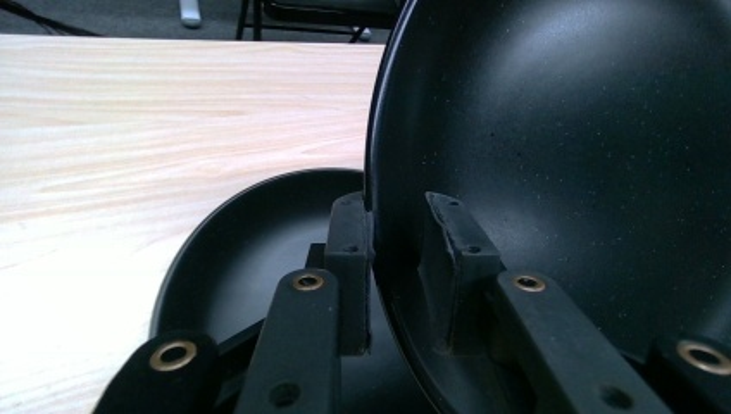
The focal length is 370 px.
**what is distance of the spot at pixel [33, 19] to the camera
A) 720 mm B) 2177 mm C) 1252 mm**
C

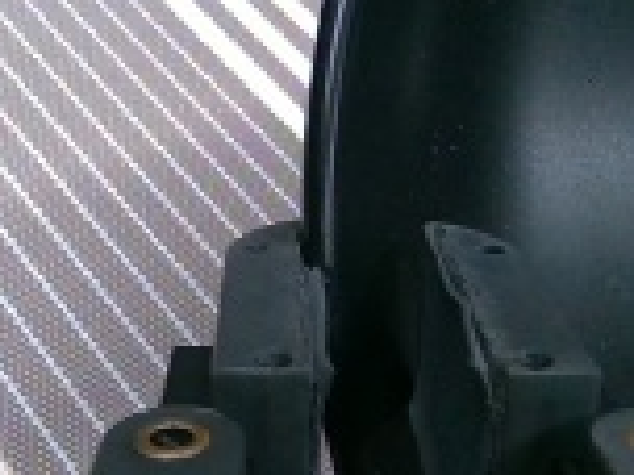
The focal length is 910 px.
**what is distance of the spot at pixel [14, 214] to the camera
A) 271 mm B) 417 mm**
A

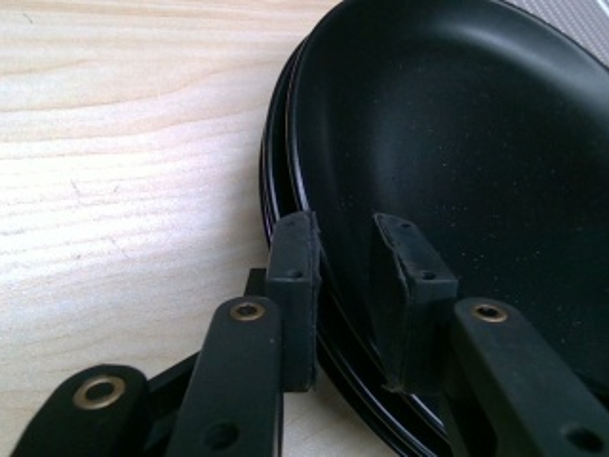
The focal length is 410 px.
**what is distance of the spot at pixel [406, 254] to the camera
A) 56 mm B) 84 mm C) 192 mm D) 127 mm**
B

